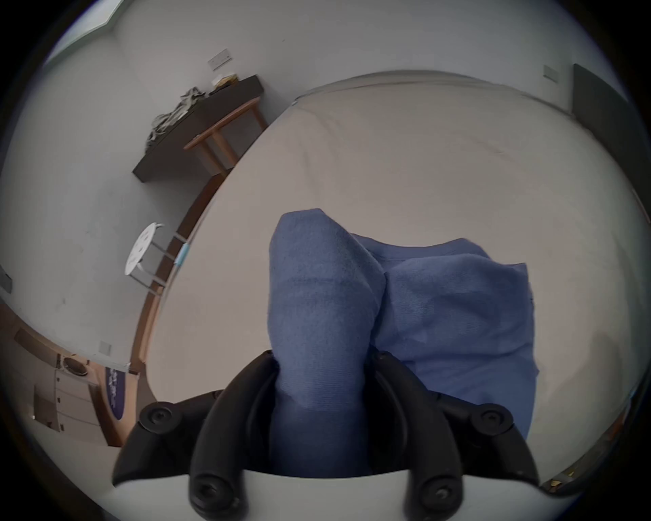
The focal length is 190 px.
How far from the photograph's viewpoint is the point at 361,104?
1.551 ft

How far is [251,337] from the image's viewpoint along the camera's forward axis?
0.201 m

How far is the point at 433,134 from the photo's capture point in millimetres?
294

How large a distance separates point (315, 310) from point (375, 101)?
0.674m

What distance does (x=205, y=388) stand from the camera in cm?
18.2

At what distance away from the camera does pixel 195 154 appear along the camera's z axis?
1.380 meters

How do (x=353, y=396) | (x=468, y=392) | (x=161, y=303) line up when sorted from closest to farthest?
(x=353, y=396) < (x=468, y=392) < (x=161, y=303)

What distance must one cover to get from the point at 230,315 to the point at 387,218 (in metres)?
0.233

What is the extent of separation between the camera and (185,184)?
4.439ft

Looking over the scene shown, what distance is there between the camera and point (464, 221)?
0.191 metres

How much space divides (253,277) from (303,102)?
33.85 inches

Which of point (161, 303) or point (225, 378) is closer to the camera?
point (225, 378)

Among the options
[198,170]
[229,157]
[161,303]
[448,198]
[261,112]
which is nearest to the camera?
[448,198]

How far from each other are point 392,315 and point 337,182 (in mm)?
232

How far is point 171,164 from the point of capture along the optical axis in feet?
3.804

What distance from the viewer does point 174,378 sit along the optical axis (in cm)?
20.3

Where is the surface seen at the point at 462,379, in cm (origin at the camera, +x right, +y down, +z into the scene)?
(10.0, 8.6, 10.0)

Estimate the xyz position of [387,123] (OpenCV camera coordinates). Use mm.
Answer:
(141, -316, 356)

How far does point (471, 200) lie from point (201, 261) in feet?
1.440

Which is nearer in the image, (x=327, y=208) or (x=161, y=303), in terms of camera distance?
(x=327, y=208)

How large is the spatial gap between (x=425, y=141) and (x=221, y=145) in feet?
2.522

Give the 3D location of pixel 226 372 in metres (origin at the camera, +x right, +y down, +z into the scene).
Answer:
(-0.119, 0.133, 0.186)

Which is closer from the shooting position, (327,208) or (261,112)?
(327,208)
